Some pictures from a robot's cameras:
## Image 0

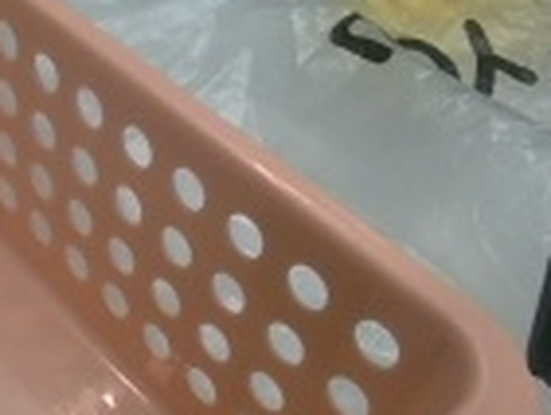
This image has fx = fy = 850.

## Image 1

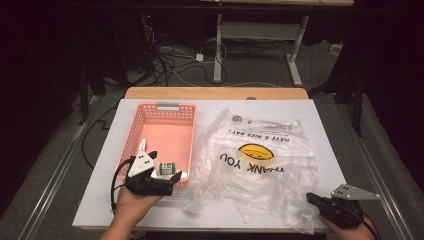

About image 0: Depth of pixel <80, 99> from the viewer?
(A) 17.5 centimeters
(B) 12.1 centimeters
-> (A) 17.5 centimeters
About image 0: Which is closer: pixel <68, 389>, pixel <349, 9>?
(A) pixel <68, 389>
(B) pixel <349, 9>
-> (A) pixel <68, 389>
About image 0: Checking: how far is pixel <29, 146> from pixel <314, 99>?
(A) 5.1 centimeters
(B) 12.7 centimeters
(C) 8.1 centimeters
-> (B) 12.7 centimeters
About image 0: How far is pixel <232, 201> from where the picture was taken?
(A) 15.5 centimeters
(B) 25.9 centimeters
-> (A) 15.5 centimeters
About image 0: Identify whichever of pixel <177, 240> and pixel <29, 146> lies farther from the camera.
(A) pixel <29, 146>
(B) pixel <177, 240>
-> (A) pixel <29, 146>
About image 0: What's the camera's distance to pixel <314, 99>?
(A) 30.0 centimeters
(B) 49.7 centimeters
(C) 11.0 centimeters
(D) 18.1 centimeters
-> (A) 30.0 centimeters
